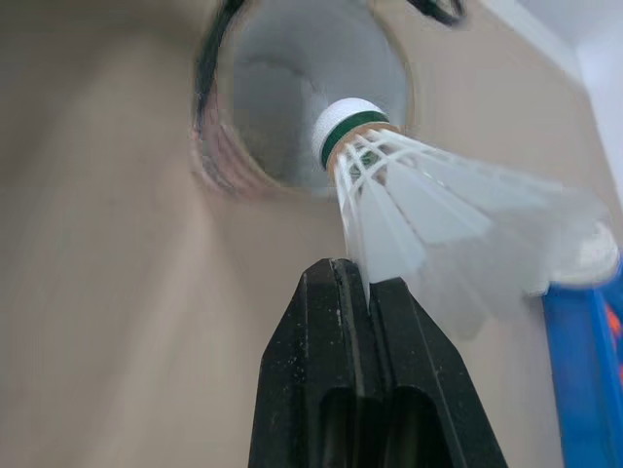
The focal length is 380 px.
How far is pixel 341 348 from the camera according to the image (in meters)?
0.061

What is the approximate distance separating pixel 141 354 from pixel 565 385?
0.393m

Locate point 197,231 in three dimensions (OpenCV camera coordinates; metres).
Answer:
(-0.076, -0.002, 0.250)

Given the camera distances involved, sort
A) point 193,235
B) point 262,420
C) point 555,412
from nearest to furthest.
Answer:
point 262,420 < point 193,235 < point 555,412

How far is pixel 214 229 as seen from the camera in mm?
256

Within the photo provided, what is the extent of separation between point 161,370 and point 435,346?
188mm

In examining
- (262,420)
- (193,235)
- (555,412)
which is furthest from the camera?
(555,412)

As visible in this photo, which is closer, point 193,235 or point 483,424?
point 483,424

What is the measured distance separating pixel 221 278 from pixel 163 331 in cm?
4.8

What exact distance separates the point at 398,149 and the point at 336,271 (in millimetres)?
41

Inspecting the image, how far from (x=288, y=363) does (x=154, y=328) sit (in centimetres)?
18.1

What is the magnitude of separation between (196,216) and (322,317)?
205mm

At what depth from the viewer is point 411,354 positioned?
61 mm

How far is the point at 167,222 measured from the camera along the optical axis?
24.2cm

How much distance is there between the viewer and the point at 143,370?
8.10 inches

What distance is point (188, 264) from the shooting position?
24.0cm

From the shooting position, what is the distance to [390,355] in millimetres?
60

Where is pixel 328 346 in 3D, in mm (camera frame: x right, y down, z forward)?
(2, 18, 61)

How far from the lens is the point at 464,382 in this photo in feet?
0.197

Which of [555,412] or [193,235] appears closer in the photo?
[193,235]

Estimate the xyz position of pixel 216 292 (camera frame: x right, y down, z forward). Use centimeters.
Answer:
(-6.2, 3.7, 24.2)

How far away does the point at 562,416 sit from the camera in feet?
1.223
